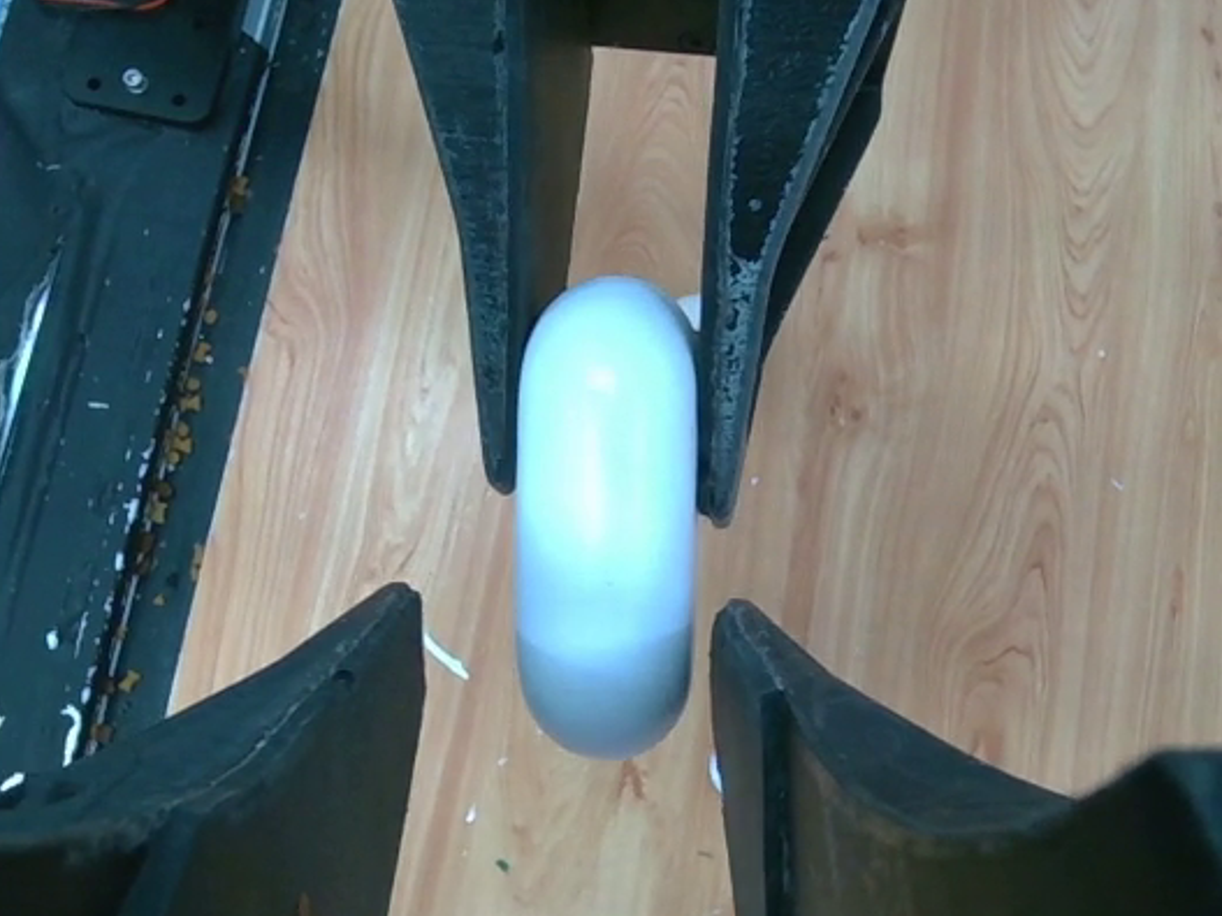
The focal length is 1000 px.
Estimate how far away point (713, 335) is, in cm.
12.9
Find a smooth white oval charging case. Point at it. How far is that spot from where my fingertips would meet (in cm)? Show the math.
Where the fingertips would meet: at (564, 616), depth: about 14.9 cm
Smooth white oval charging case: at (604, 499), depth: about 12.4 cm
Forward = object depth - fingertip depth = 12.4 - 14.9 = -2.5 cm
Right of the fingertips: about 0.6 cm
Down from the fingertips: about -1.7 cm
Total distance = sqrt(forward^2 + right^2 + down^2) = sqrt((-2.5)^2 + 0.6^2 + (-1.7)^2) = 3.1 cm
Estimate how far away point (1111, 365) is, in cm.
48.1
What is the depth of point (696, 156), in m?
0.485
